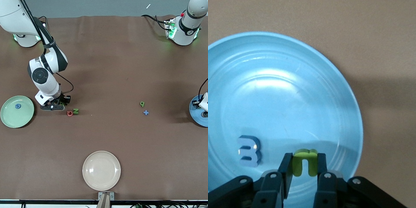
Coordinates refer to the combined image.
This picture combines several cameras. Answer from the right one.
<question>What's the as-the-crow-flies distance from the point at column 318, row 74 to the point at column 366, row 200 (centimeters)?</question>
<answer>It comes to 11.4 cm.</answer>
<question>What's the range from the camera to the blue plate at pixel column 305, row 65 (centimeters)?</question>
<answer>About 16.8 cm.</answer>
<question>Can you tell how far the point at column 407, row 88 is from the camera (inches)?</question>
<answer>The depth is 6.7 in.</answer>
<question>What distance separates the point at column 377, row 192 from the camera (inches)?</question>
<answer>Looks like 3.9 in.</answer>
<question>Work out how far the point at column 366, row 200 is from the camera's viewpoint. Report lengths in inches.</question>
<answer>3.7 in or so.</answer>
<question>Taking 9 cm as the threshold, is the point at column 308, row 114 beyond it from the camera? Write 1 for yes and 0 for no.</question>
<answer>1</answer>
